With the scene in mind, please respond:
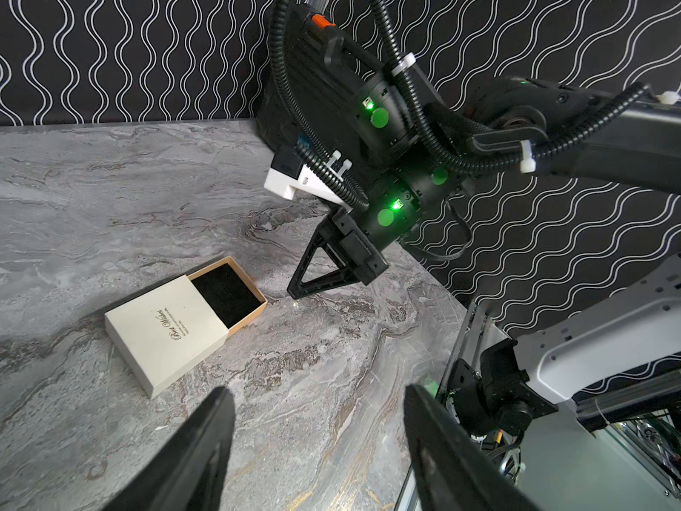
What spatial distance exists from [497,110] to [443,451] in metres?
0.252

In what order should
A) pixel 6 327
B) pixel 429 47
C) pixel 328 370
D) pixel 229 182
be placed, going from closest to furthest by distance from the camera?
1. pixel 6 327
2. pixel 328 370
3. pixel 229 182
4. pixel 429 47

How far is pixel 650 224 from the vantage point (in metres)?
0.523

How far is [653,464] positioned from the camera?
0.669 meters

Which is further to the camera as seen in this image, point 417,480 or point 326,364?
point 326,364

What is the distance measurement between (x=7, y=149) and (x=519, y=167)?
62.4cm

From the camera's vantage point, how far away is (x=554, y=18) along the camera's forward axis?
1.616ft

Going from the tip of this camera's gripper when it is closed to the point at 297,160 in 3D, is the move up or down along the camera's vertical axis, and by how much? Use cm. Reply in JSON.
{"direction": "up", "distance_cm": 12.4}

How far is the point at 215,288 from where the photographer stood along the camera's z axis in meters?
0.379

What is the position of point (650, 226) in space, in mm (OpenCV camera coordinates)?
(524, -47, 523)

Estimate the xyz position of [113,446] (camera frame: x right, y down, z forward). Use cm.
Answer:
(-21.1, 16.4, 25.7)

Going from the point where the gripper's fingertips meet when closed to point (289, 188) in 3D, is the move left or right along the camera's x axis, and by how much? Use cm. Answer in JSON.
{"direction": "left", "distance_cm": 4.4}

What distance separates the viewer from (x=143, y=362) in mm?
276

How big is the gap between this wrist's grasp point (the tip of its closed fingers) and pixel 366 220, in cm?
18.9

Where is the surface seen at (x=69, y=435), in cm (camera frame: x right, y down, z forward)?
(-24.3, 15.0, 24.5)

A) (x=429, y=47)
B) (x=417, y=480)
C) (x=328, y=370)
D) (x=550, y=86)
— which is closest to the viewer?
(x=417, y=480)

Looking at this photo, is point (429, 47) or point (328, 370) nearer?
point (328, 370)

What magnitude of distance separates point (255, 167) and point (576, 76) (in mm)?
616

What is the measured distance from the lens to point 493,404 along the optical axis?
410 mm

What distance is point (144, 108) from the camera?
550 millimetres

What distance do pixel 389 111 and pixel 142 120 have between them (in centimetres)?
57.7

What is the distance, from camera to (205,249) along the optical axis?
434 mm

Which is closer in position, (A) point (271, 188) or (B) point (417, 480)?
(B) point (417, 480)

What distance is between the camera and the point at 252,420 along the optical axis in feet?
1.082

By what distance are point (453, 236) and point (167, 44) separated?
0.715 meters

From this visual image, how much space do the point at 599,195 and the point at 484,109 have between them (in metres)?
0.453

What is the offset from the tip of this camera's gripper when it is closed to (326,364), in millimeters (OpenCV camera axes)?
(-15, 101, 325)
